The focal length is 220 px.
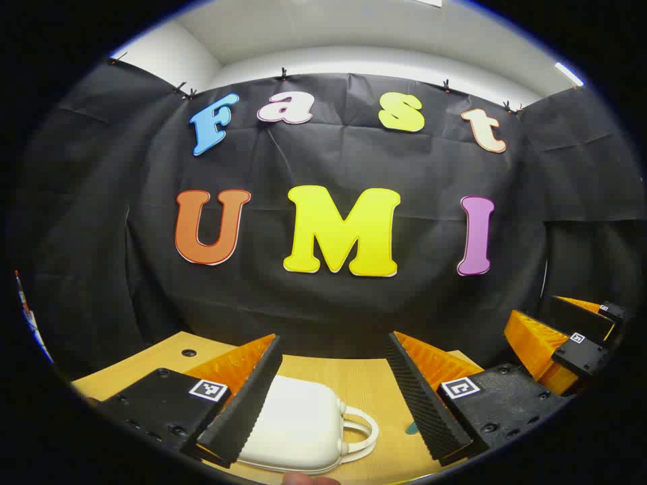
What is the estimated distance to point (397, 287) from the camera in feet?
1.913

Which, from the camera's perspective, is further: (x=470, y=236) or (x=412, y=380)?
(x=470, y=236)

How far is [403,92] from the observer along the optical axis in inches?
24.31

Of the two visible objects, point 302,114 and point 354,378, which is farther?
point 302,114

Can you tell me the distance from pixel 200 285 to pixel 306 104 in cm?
81.1

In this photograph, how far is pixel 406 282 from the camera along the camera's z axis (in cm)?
58.2

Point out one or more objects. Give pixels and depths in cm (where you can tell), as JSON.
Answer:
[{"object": "light wooden table", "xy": [353, 380], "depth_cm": 47.1}, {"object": "white suitcase", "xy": [295, 424]}]

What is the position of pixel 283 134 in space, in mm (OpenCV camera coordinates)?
(-140, -409, 623)

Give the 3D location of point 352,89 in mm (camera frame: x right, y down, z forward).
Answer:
(96, -672, 622)

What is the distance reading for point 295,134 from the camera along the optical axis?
0.619 metres

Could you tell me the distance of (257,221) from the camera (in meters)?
0.617

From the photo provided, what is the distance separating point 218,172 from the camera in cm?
63.9

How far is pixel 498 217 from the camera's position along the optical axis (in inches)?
22.58

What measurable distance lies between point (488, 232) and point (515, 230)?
154 mm

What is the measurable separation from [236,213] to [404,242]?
515mm

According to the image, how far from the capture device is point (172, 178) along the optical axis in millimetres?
639

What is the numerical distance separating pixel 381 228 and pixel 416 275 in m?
0.192

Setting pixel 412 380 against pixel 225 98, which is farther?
pixel 225 98
